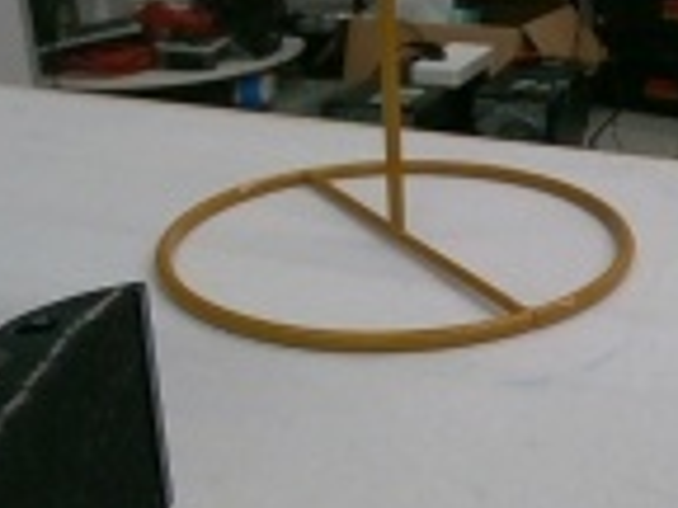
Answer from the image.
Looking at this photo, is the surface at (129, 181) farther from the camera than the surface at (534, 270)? Yes.
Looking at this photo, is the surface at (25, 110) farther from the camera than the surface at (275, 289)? Yes.
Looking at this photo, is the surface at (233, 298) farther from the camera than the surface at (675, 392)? Yes.
